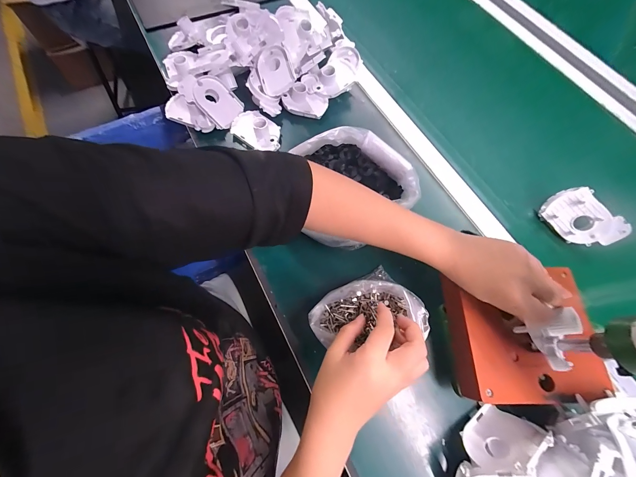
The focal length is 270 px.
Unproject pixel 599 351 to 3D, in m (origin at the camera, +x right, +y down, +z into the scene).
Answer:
(0.242, 0.097, 0.230)

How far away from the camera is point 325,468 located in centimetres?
23.6

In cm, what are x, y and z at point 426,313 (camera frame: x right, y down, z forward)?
(11.6, 8.1, 28.5)

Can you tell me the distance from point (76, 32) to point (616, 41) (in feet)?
6.340

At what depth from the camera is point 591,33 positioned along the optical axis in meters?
0.992

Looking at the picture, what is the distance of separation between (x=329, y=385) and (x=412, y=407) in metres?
0.171

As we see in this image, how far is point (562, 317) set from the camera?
0.932 feet

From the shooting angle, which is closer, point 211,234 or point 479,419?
point 211,234

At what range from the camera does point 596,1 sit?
857 mm

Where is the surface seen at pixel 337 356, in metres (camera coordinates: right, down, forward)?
(0.018, 0.112, 0.254)

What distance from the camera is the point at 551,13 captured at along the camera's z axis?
36.75 inches

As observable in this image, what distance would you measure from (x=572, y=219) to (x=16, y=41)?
7.700ft

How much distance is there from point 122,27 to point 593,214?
4.453ft

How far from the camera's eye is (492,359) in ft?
0.993

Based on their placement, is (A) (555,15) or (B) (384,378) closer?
(B) (384,378)

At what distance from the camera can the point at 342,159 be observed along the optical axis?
398mm

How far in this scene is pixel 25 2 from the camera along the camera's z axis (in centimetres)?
100.2

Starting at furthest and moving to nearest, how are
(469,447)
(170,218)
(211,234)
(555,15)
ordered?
(555,15) > (469,447) > (211,234) > (170,218)

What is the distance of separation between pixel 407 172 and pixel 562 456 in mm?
361

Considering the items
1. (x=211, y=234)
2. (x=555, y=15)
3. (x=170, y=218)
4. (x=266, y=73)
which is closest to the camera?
(x=170, y=218)

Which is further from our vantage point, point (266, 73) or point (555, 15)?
point (555, 15)

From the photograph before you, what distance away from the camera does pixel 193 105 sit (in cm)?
46.3
